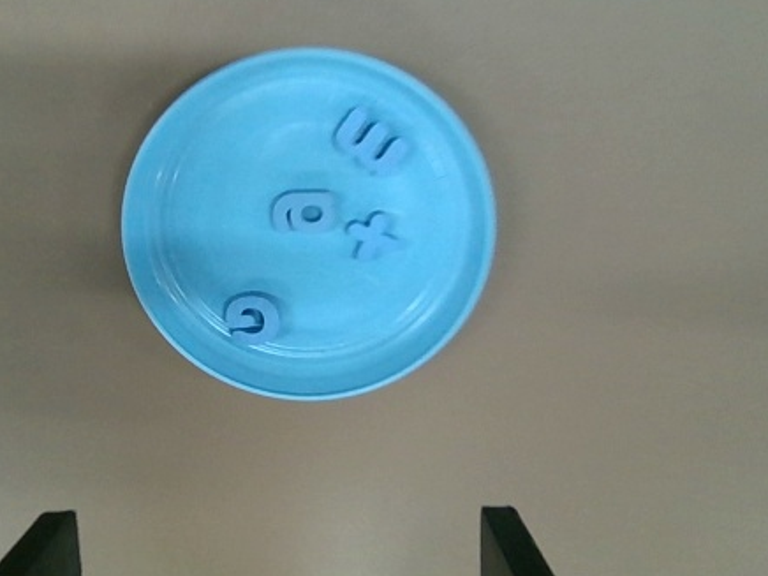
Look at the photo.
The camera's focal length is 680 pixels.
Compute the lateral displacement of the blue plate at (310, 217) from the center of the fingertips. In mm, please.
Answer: right 5
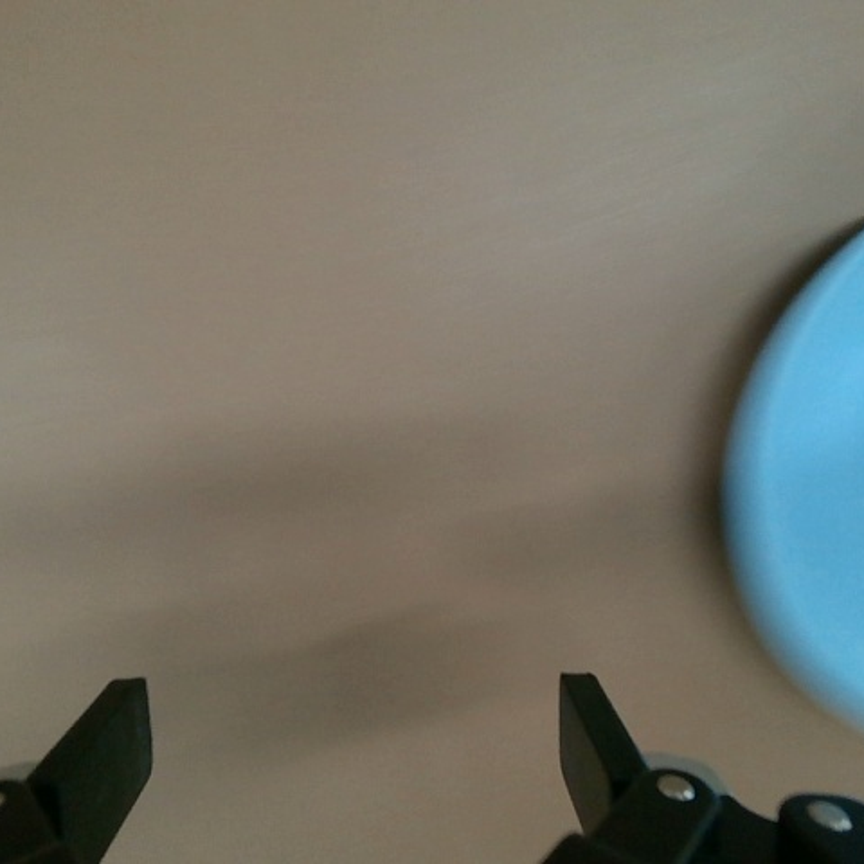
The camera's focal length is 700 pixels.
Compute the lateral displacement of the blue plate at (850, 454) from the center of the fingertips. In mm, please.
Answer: right 166
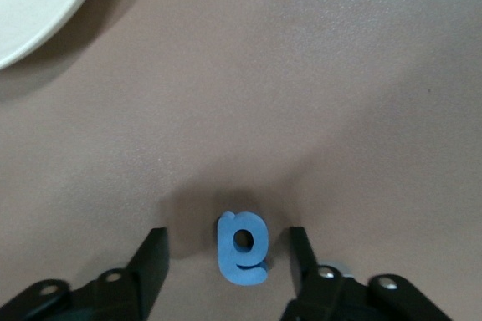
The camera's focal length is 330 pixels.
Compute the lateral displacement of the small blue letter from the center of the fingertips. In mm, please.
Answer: right 8
